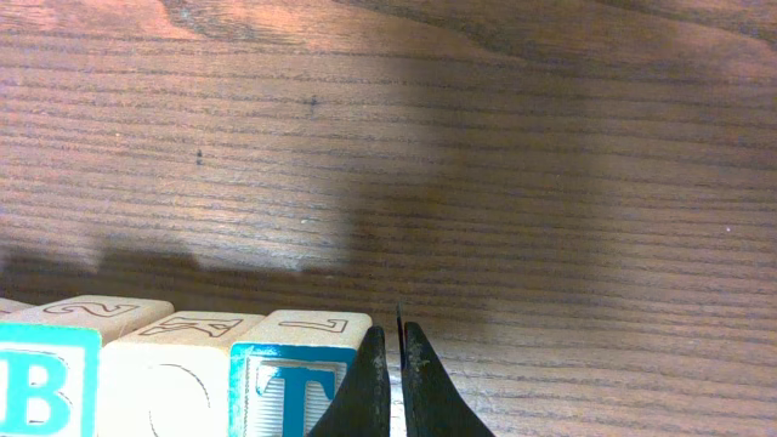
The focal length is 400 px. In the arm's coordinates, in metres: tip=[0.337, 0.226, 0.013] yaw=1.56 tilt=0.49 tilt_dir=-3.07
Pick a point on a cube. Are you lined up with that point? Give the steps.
Cube: pixel (55, 334)
Where the gripper would land: (387, 338)
Error right in the image: about -0.076 m
Error up in the image: about 0.006 m
Image right, in the arm's axes = (cos(yaw), sin(yaw)) = (cos(1.56), sin(1.56)) = (0.011, 1.000)
Image up, in the arm's axes = (-sin(yaw), cos(yaw)) = (-1.000, 0.011)
Move = error right * image right + error up * image up = -0.076 * (0.011, 1.000) + 0.006 * (-1.000, 0.011) = (-0.007, -0.076) m
New position = tip + move = (0.337, 0.226) + (-0.007, -0.076) = (0.330, 0.150) m
Distance to move = sqrt((-0.007)^2 + (-0.076)^2) = 0.076 m
Lined up (within 0.02 m)? 0.076 >= 0.02, so no
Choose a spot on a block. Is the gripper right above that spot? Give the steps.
Block: pixel (293, 356)
Where the gripper would land: (387, 338)
Error right in the image: about -0.020 m
Error up in the image: about 0.004 m
Image right, in the arm's axes = (cos(yaw), sin(yaw)) = (cos(1.56), sin(1.56)) = (0.011, 1.000)
Image up, in the arm's axes = (-sin(yaw), cos(yaw)) = (-1.000, 0.011)
Move = error right * image right + error up * image up = -0.020 * (0.011, 1.000) + 0.004 * (-1.000, 0.011) = (-0.004, -0.020) m
New position = tip + move = (0.337, 0.226) + (-0.004, -0.020) = (0.333, 0.206) m
Distance to move = sqrt((-0.004)^2 + (-0.020)^2) = 0.02040 m
Lined up (within 0.02 m)? 0.02040 >= 0.02, so no
